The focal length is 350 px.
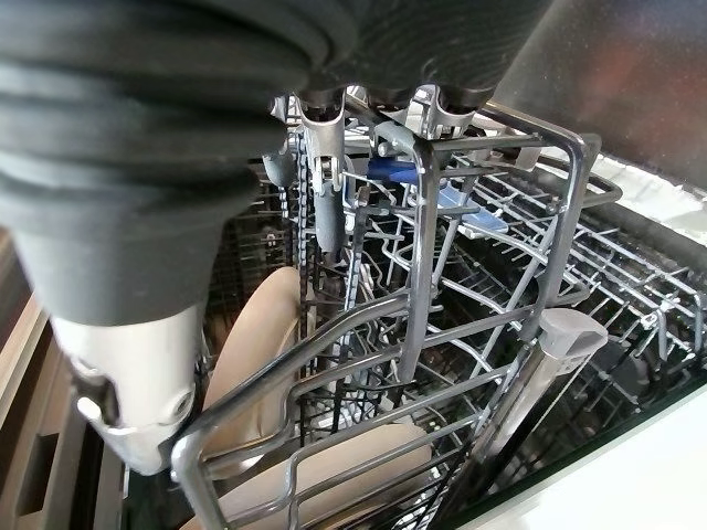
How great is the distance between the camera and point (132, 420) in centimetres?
7.7

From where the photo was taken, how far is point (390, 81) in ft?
0.219

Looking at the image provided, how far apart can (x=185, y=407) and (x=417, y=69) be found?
0.290 feet

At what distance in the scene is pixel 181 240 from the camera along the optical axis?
5.4 cm

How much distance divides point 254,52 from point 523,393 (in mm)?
164

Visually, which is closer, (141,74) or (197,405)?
(141,74)

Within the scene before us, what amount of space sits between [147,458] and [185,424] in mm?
11

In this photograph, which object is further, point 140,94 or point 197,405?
point 197,405

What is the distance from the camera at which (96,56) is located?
0.123 feet

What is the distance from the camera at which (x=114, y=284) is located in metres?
0.054

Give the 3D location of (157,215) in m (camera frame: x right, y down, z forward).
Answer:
(-0.025, -0.009, 0.048)

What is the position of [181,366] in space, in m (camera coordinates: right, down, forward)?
(-0.033, 0.018, 0.074)

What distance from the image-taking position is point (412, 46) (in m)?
0.061

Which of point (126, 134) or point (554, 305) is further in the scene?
point (554, 305)

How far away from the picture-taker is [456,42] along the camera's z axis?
0.203 feet

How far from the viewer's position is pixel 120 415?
0.246 ft

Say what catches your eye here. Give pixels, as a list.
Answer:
- dishwasher rack [464,331]
